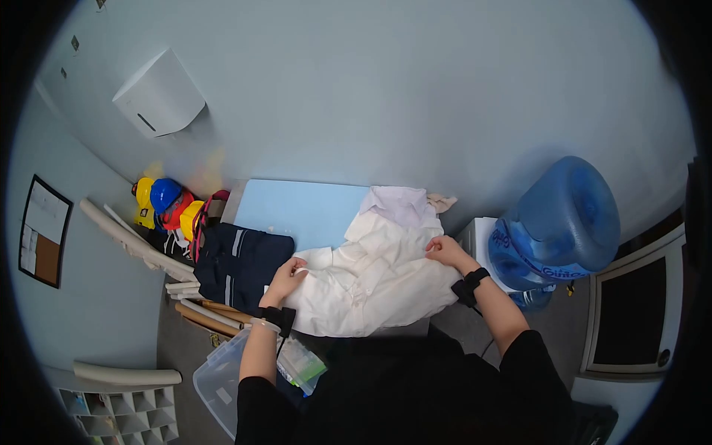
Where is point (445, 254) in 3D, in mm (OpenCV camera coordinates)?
(209, 75, 505)

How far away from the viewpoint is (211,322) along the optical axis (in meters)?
1.271

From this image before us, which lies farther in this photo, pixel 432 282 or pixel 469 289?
pixel 432 282

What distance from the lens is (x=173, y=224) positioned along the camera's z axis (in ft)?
3.610

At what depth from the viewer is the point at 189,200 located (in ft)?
3.704

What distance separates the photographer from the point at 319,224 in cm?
75.1

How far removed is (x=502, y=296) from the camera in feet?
1.157

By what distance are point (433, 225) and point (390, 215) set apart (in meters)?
0.141

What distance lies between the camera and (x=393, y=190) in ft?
2.462

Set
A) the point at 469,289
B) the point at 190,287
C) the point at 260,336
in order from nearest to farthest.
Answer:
the point at 260,336
the point at 469,289
the point at 190,287

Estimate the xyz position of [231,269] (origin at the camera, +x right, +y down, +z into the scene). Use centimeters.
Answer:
(-40.6, 15.8, 65.9)

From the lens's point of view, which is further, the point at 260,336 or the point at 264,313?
the point at 264,313

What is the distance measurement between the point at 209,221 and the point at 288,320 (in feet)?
2.230

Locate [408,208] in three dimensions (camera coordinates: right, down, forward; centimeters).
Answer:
(16.4, -4.4, 70.4)

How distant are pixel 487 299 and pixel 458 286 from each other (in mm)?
107

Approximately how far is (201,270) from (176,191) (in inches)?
26.91

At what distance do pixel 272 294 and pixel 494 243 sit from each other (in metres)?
0.588

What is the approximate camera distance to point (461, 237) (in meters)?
0.843

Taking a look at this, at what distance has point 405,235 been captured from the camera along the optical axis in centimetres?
63.1

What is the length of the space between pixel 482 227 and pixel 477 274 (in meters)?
0.321

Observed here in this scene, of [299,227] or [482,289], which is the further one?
[299,227]

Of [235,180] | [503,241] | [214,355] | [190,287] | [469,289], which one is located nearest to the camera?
[469,289]

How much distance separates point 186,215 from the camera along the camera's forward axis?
0.949 m
